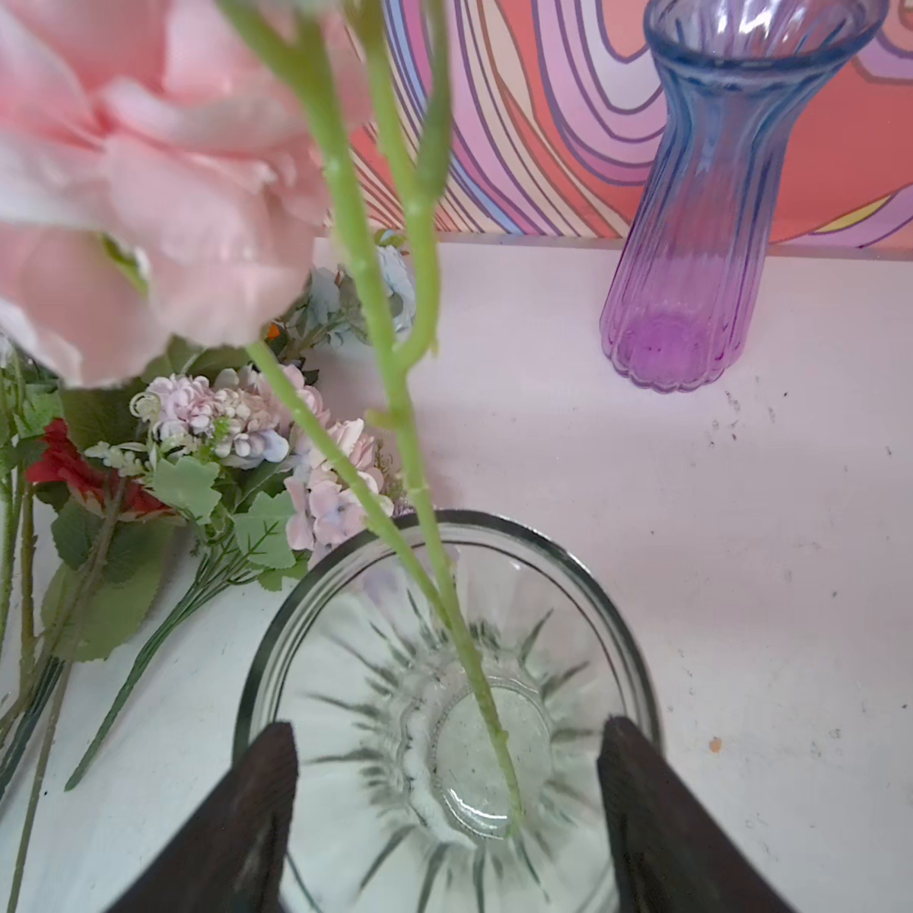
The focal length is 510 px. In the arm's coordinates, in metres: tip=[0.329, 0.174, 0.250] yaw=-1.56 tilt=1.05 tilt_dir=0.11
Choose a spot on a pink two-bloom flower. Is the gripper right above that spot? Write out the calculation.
Pink two-bloom flower: pixel (79, 196)
Where the gripper would land: (510, 789)
Gap right in the picture ≈ -0.033 m
Gap up in the picture ≈ 0.052 m
Picture right, in the arm's axes = (cos(yaw), sin(yaw)) = (cos(-1.56), sin(-1.56)) = (0.011, -1.000)
Picture up, in the arm's axes = (-sin(yaw), cos(yaw)) = (1.000, 0.011)
Move = gap right × picture right + gap up × picture up = -0.033 × (0.011, -1.000) + 0.052 × (1.000, 0.011) = (0.052, 0.034) m
Target = tip + move = (0.329, 0.174) + (0.052, 0.034) = (0.381, 0.208) m
Length of the move = √(0.052² + 0.034²) = 0.062 m
Lined up (within 0.02 m)? 0.062 ≥ 0.02, so no
